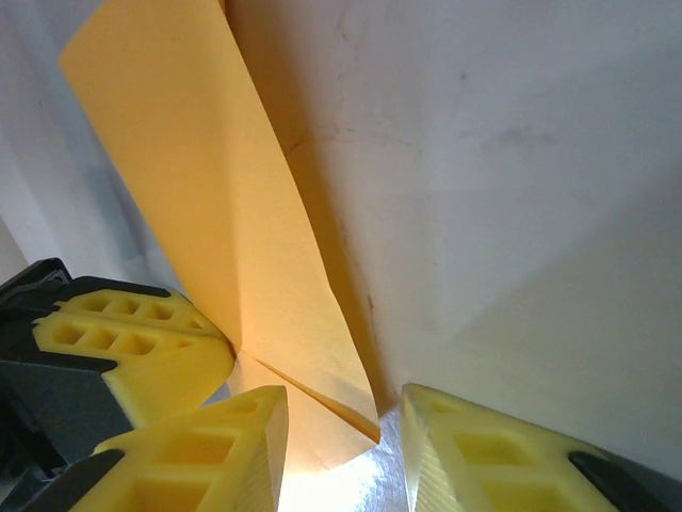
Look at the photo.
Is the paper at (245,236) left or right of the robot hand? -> To line up with the paper at (245,236), the gripper must shift left.
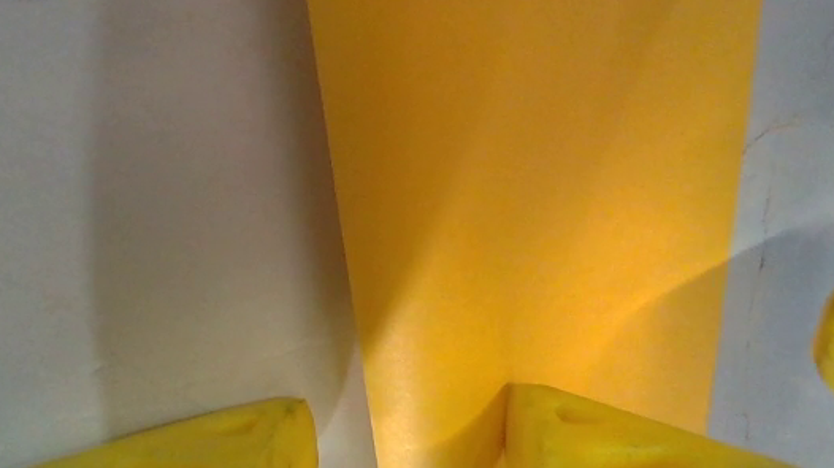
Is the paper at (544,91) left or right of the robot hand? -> To line up with the paper at (544,91), the gripper must shift right.
